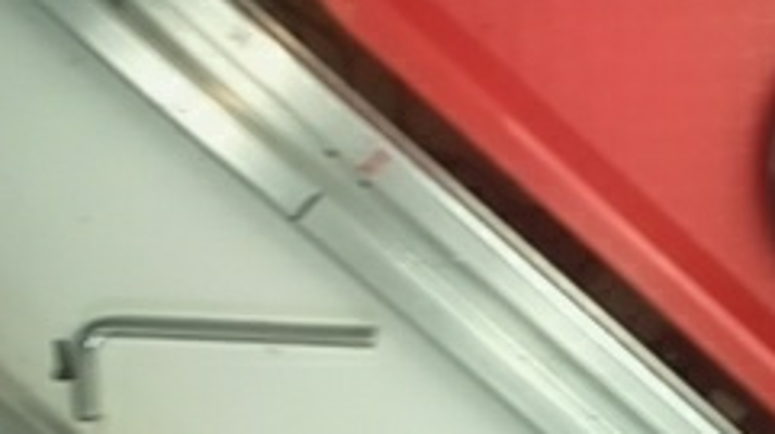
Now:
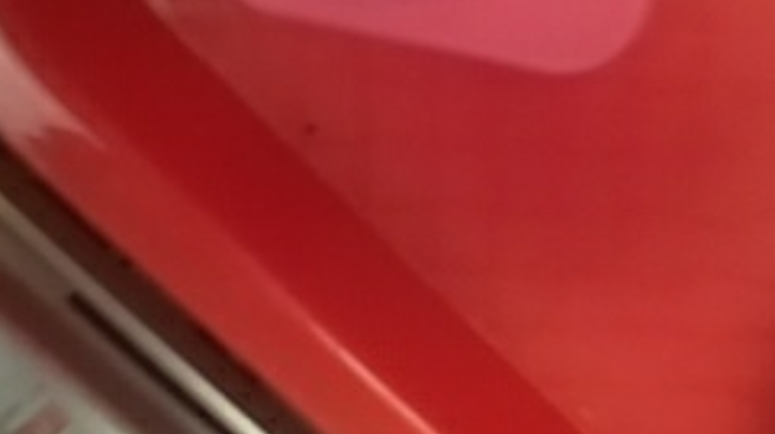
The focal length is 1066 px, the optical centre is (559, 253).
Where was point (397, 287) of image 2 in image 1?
[537, 95]
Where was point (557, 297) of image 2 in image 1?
[619, 100]
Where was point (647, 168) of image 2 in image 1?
[659, 27]
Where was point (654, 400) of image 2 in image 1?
[676, 155]
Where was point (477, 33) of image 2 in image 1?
out of view
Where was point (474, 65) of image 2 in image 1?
out of view
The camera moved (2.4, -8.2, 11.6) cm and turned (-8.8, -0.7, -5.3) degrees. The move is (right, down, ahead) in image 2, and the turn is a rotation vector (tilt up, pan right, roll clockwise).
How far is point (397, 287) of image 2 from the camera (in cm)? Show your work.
Same point in image 1: (537, 95)
Lens distortion: small
Without the rotation = (537, 95) rotated by (8.8, 0.7, 5.3) degrees = (572, -78)
Disparity in y = -78 - 287 = -365 px
Pixels from centre = -78 - 253 = -331 px
Depth = (focal length · move down - pixels from centre · move ahead) / disparity = (1066 · (-8.2) - (-331) · 11.6) / (-365) = (-8741.2 - (-3839.6)) / (-365) = -4901.6 / (-365) = 13.4 cm
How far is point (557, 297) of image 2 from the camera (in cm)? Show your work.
Same point in image 1: (619, 100)
Lens distortion: small
Without the rotation = (619, 100) rotated by (8.8, 0.7, 5.3) degrees = (657, -65)
Disparity in y = -65 - 297 = -362 px
Pixels from centre = -65 - 253 = -318 px
Depth = (focal length · move down - pixels from centre · move ahead) / disparity = (1066 · (-8.2) - (-318) · 11.6) / (-362) = (-8741.2 - (-3688.8)) / (-362) = -5052.4 / (-362) = 14.0 cm
